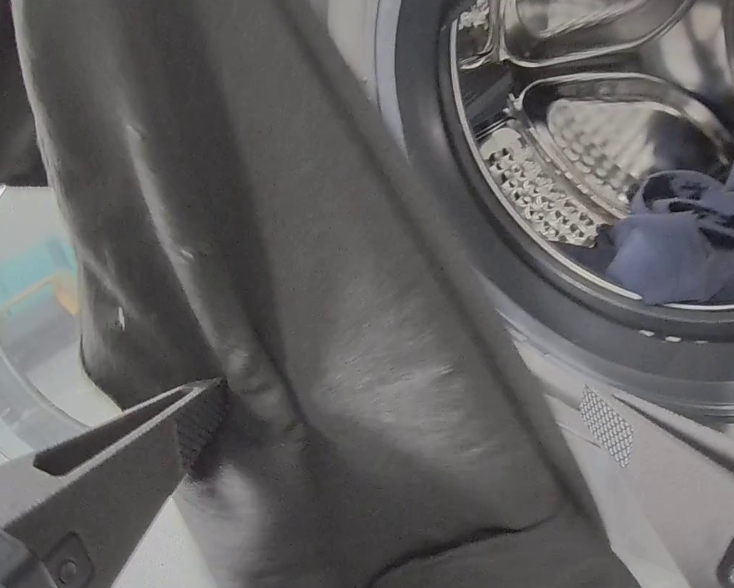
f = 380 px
Pixel (733, 77) is it farther from camera than pixel (422, 16)? Format: JSON Answer: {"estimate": true}
Please report the distance between the lens and pixel (520, 238). [mm] Format: JSON Answer: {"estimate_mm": 305}
Give an estimate of the distance between pixel (733, 77) and pixel (671, 58). [mm] Format: JSON Answer: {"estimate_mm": 68}
From pixel (422, 16), how far is pixel (520, 238), in mm? Format: JSON Answer: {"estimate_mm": 196}
Distance of pixel (671, 58) from the lens, in mm? Format: JSON Answer: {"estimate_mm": 263}
